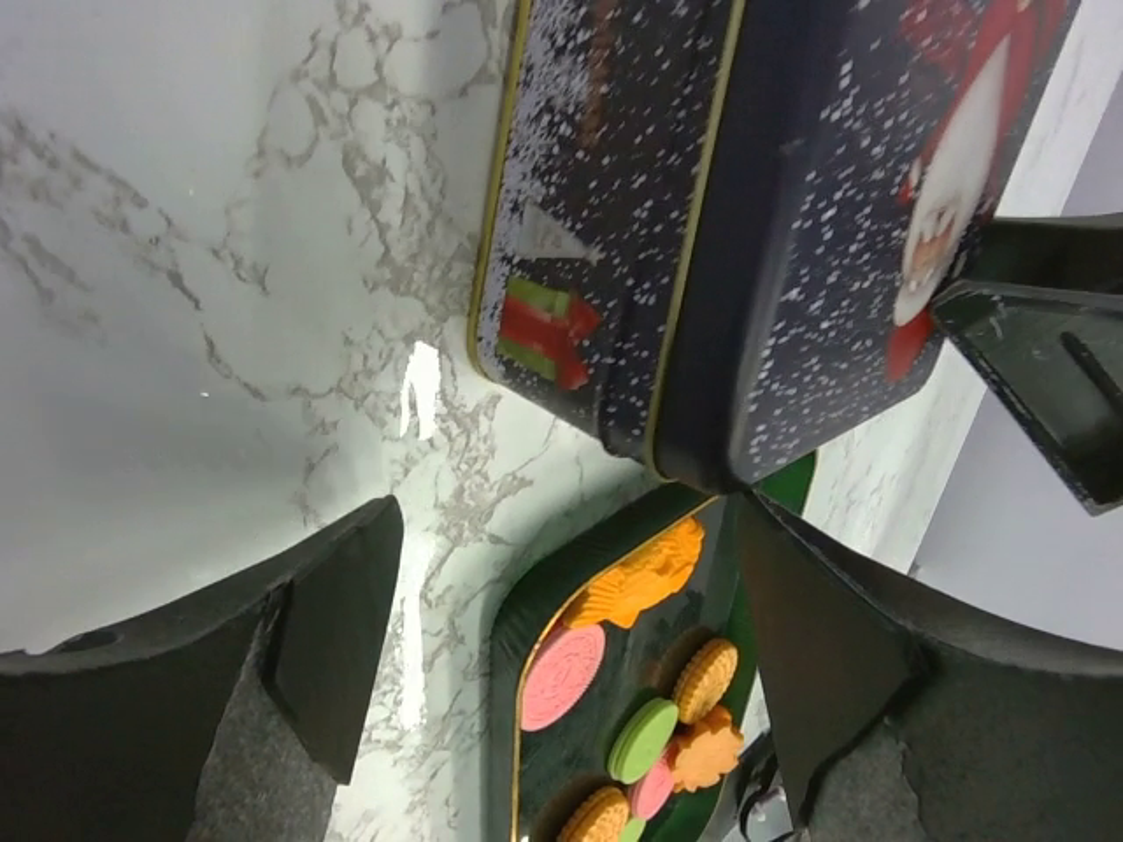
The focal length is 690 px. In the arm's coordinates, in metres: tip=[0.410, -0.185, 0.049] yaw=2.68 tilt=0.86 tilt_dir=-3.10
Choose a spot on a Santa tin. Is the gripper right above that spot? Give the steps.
Santa tin: at (743, 188)
Spot straight below the gripper: (452, 444)
Gap right in the image ≈ 0.017 m
Gap up in the image ≈ 0.067 m
Image right, in the arm's axes = (cos(yaw), sin(yaw)) = (cos(2.68), sin(2.68)) = (-0.895, 0.445)
Image up, in the arm's axes = (-sin(yaw), cos(yaw)) = (-0.445, -0.895)
Move = gap right × image right + gap up × image up = 0.017 × (-0.895, 0.445) + 0.067 × (-0.445, -0.895) = (-0.045, -0.052) m
New position = tip + move = (0.410, -0.185) + (-0.045, -0.052) = (0.365, -0.237) m
Length of the move = √((-0.045)² + (-0.052)²) = 0.069 m
Lined up (within 0.02 m)? 0.069 ≥ 0.02, so no
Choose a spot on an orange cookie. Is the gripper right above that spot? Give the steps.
Orange cookie: at (704, 683)
Spot straight below the gripper: (452, 444)
Gap right in the image ≈ 0.130 m
Gap up in the image ≈ -0.192 m
Image right, in the arm's axes = (cos(yaw), sin(yaw)) = (cos(2.68), sin(2.68)) = (-0.895, 0.445)
Image up, in the arm's axes = (-sin(yaw), cos(yaw)) = (-0.445, -0.895)
Move = gap right × image right + gap up × image up = 0.130 × (-0.895, 0.445) + (-0.192) × (-0.445, -0.895) = (-0.031, 0.230) m
New position = tip + move = (0.410, -0.185) + (-0.031, 0.230) = (0.379, 0.045) m
Length of the move = √((-0.031)² + 0.230²) = 0.232 m
Lined up (within 0.02 m)? 0.232 ≥ 0.02, so no
